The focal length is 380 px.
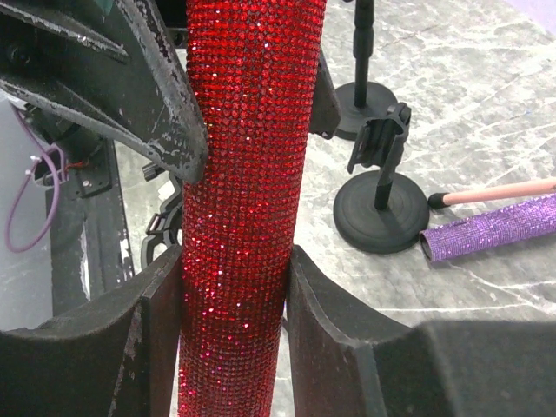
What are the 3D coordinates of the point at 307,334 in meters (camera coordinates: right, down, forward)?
(0.006, 0.027, 0.082)

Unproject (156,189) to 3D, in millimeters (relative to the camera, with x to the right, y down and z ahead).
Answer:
(-187, -29, 566)

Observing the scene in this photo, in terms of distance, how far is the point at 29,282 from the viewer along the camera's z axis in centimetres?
51.3

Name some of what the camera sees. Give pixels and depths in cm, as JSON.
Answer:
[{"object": "clip", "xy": [381, 187], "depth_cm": 42.9}, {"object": "purple microphone", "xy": [513, 226], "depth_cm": 42.0}]

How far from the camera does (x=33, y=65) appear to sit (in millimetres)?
118

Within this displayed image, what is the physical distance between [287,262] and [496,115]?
532 mm

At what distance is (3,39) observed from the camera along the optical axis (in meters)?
0.110

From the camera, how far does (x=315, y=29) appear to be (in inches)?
3.95

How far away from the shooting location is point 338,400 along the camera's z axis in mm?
61

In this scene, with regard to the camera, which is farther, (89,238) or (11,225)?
(11,225)

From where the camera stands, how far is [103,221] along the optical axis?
1.799ft

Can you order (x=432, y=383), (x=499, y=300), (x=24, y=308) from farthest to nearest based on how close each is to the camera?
(x=24, y=308) > (x=499, y=300) > (x=432, y=383)

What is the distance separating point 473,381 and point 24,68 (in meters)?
0.144

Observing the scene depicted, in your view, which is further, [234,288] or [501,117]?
[501,117]

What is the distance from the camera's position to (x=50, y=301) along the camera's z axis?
492 mm

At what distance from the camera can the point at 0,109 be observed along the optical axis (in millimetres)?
740

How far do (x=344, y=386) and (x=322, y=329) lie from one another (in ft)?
0.046

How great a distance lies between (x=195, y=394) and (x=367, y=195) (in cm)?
39.2
